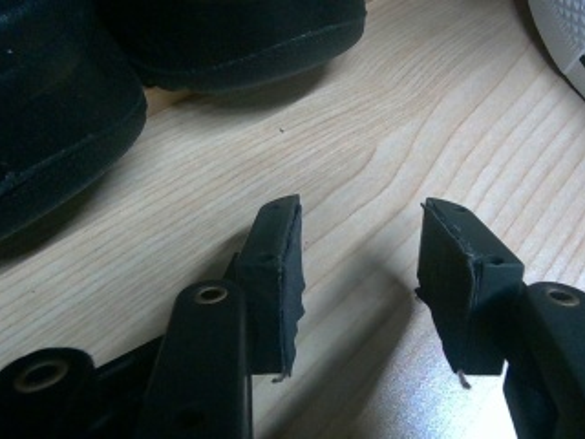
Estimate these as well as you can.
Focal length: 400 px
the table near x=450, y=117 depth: 0.15 m
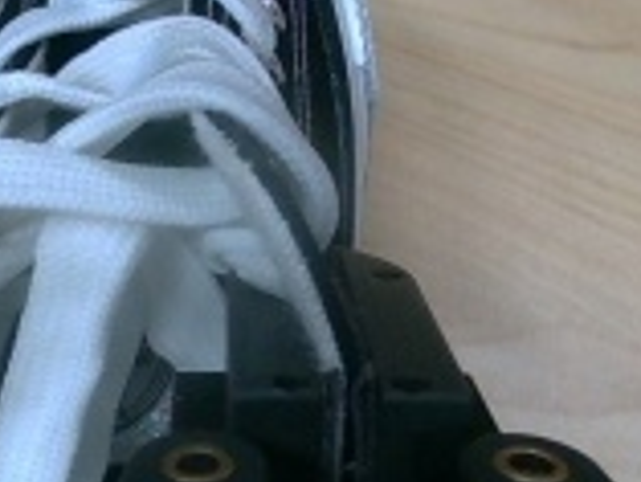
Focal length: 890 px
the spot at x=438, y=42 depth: 0.28 m
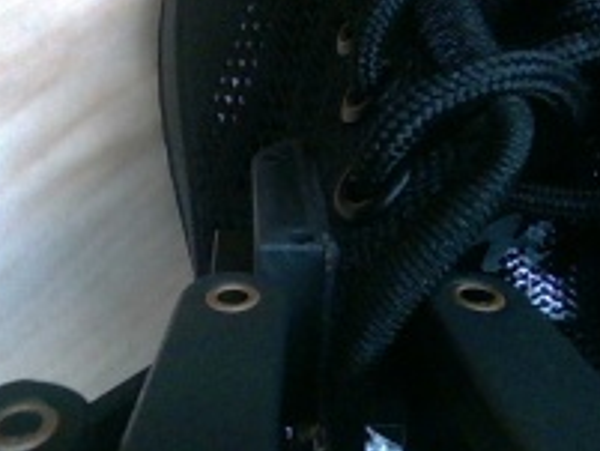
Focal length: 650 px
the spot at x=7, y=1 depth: 0.17 m
